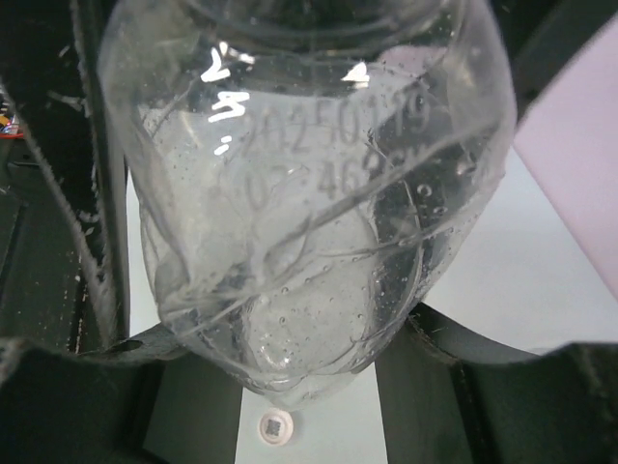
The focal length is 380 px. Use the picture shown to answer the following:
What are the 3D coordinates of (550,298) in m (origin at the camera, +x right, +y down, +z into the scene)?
(0.343, 0.092, 0.540)

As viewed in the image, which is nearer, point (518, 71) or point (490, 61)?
point (490, 61)

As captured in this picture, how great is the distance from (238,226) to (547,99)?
824 mm

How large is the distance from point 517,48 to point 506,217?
1.931 ft

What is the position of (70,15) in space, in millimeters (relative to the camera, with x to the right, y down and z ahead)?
(-44, -39, 67)

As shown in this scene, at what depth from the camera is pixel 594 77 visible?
62.2 cm

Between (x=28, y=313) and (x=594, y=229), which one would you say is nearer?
(x=28, y=313)

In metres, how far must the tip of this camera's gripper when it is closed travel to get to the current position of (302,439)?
0.246

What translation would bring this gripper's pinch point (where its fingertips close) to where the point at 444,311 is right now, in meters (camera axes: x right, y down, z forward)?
(0.164, 0.078, 0.317)

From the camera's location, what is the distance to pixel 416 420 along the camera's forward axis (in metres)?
0.076

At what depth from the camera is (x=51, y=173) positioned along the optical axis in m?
0.077

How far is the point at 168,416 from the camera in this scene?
0.062m

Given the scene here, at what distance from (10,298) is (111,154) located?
1.088 feet

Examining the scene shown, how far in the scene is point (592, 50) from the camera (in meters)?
0.626

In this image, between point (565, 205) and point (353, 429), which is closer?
point (353, 429)

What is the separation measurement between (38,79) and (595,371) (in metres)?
0.095

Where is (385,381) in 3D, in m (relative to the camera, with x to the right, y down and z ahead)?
(0.021, 0.043, 0.111)

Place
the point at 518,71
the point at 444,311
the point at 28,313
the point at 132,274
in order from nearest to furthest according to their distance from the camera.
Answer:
the point at 518,71 → the point at 28,313 → the point at 132,274 → the point at 444,311

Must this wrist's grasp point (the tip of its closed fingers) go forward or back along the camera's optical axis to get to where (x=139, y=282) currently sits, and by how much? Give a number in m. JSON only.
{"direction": "forward", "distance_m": 0.220}

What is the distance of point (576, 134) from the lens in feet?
2.129

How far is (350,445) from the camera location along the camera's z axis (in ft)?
1.121

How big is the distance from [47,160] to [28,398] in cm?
5.7

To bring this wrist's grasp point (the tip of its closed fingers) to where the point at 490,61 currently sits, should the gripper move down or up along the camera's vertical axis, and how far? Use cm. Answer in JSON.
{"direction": "up", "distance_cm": 5.0}

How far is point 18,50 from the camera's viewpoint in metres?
0.068

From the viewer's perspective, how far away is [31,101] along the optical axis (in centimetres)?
7.1

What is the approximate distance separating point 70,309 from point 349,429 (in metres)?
0.276

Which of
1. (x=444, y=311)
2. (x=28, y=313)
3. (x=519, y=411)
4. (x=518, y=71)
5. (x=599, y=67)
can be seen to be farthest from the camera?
(x=599, y=67)
